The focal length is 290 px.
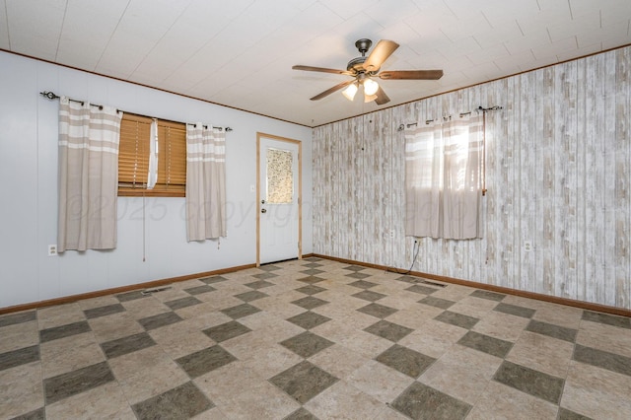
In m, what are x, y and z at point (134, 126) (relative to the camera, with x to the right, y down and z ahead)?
(-2.41, -1.11, 3.84)

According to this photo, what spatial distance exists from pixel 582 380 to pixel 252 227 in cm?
443

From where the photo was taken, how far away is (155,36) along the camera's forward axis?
2795 mm

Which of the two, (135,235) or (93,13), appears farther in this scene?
(135,235)

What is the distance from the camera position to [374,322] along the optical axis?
2.78m

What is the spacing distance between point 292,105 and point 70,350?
160 inches

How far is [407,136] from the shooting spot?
182 inches

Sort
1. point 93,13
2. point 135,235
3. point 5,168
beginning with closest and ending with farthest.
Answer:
point 93,13
point 5,168
point 135,235

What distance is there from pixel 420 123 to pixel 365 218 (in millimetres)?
1845

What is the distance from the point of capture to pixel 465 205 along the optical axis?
398cm

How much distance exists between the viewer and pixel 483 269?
3.91m

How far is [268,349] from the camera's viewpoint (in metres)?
2.27

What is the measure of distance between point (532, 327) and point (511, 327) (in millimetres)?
200

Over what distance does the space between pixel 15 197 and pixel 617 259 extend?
6.43m

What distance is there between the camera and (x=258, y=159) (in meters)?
5.24

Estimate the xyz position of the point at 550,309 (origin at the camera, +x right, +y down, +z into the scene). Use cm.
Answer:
(258, 109, 317)

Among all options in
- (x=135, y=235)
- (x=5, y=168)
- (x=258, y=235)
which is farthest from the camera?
(x=258, y=235)

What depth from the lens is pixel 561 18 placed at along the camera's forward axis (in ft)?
8.21

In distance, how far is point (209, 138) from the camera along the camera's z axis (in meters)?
4.50

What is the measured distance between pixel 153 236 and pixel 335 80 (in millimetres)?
3265

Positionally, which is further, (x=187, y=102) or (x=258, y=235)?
(x=258, y=235)

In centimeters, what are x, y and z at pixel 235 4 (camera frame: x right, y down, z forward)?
(-65, -166, 233)

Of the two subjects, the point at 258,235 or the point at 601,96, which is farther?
the point at 258,235
